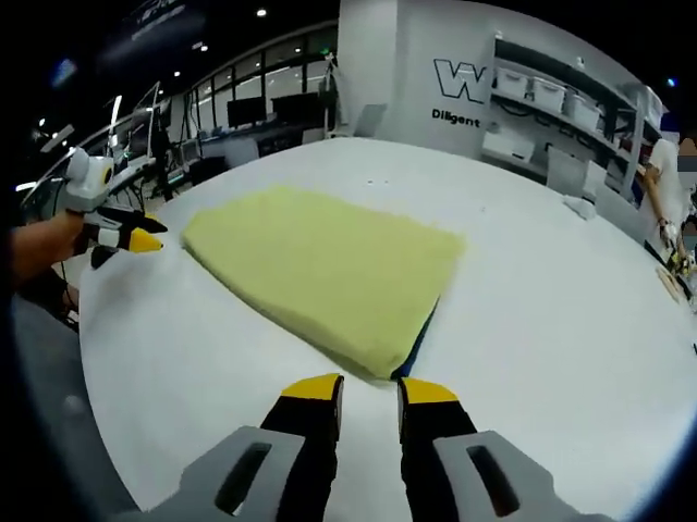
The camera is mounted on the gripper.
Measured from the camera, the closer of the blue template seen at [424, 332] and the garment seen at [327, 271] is the blue template.
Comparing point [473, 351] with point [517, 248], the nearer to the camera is point [473, 351].
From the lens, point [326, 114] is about 211 cm away.
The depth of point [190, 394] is 12 cm.
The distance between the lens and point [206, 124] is 385 cm.
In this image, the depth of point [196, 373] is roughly 14 cm.
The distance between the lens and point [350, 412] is 13 cm.
